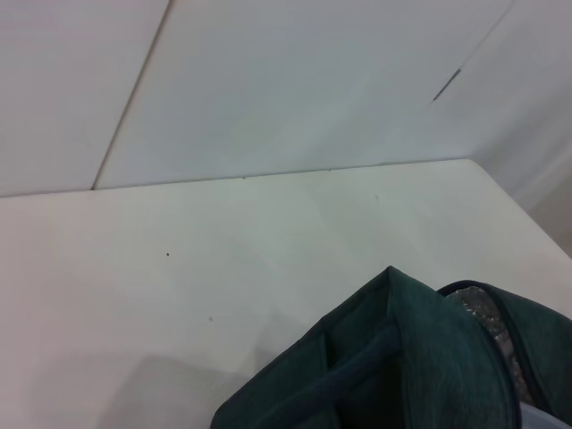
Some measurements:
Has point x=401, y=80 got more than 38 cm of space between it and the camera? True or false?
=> True
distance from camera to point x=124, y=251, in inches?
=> About 14.9 in
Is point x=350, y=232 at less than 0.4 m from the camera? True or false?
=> False
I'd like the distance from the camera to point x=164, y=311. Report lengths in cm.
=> About 36.3 cm
